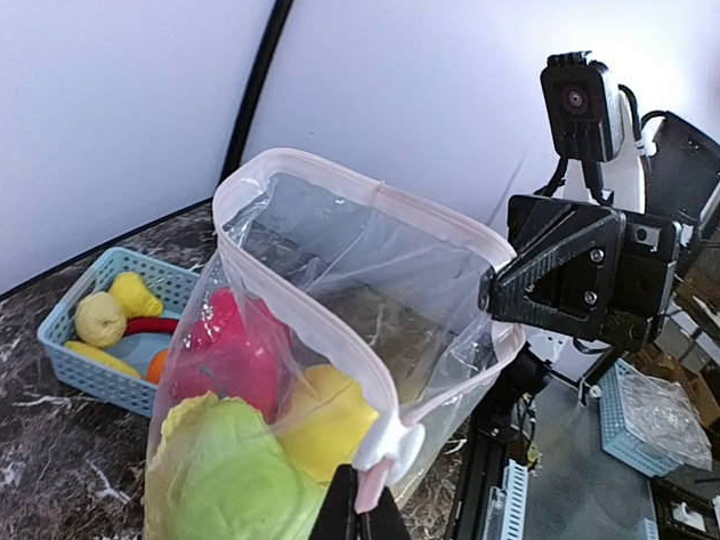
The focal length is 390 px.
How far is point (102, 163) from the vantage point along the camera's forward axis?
54.3cm

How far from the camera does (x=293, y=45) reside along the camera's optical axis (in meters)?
0.763

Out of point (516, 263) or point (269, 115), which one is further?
point (269, 115)

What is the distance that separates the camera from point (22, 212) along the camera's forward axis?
0.424 metres

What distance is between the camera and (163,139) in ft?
2.170

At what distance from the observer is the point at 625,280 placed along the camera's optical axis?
166mm

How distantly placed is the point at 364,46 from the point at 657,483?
44.80 inches

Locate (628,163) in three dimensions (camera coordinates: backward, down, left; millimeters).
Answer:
(-167, -55, -141)

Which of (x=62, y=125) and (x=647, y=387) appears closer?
(x=62, y=125)

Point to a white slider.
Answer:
(411, 446)

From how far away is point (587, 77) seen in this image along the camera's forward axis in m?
0.145

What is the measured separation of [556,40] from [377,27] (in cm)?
35.4

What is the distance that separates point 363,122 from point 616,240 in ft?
2.281

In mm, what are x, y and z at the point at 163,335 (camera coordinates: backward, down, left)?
(-513, 94, 283)

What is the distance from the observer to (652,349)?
95.60 inches

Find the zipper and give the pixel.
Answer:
(337, 344)

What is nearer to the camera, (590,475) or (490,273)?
(490,273)

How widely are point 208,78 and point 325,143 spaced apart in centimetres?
29.1

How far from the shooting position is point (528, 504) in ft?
1.639
